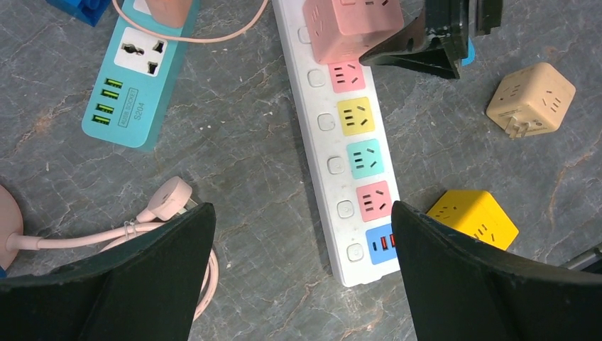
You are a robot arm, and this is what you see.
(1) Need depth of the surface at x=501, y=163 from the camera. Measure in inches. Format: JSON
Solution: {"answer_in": 14.7}
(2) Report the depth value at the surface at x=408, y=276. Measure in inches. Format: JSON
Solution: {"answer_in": 4.9}
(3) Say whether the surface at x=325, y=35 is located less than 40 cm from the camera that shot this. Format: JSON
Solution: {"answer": true}
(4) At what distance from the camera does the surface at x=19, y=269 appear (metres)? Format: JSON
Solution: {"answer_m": 0.249}
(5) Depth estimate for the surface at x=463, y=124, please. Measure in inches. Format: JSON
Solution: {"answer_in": 14.3}
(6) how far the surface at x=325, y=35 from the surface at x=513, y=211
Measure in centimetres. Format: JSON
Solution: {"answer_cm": 31.4}
